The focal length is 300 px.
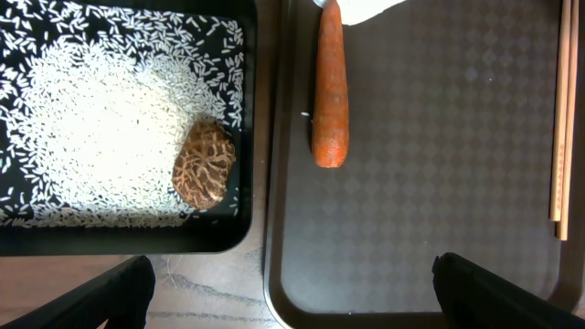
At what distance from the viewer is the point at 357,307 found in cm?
25.6

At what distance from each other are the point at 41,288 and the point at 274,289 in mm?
174

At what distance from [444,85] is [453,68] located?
0.018 metres

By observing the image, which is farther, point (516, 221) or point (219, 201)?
point (516, 221)

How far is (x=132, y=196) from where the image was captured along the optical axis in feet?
0.744

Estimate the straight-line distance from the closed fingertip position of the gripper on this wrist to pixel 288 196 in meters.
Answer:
0.150

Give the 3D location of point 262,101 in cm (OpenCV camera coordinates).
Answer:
(-2.6, -5.1, 24.2)

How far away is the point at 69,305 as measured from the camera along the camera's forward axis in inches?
2.45

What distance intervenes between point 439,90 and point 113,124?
27.2 centimetres

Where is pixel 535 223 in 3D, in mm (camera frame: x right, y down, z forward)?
(231, 56, 282)

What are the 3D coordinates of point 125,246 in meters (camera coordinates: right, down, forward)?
(-0.127, 0.061, 0.220)

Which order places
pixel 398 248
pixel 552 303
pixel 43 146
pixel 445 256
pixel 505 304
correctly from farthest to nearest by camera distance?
pixel 552 303 > pixel 398 248 > pixel 43 146 > pixel 445 256 > pixel 505 304

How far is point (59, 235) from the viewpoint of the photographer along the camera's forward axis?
0.217 meters

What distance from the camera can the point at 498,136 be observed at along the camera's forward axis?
0.274 meters

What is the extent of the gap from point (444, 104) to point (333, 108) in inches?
4.50

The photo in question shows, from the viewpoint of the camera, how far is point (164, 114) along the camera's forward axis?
229 millimetres

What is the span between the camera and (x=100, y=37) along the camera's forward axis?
222mm

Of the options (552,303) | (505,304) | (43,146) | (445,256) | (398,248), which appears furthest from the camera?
(552,303)

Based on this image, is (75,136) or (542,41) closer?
(75,136)

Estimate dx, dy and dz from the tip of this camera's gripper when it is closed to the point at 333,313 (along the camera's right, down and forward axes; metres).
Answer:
(0.034, 0.093, 0.158)

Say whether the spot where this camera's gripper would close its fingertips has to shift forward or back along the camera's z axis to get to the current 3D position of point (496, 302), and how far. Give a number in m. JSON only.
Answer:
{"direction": "back", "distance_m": 0.027}

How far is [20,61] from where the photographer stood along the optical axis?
21.4 cm

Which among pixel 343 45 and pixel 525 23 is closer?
pixel 343 45

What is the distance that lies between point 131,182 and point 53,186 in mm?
55

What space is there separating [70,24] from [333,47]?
0.647 feet

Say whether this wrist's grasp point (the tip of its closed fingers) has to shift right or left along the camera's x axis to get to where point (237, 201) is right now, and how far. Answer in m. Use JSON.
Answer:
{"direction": "left", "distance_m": 0.045}

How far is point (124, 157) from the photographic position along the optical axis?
22.5 centimetres
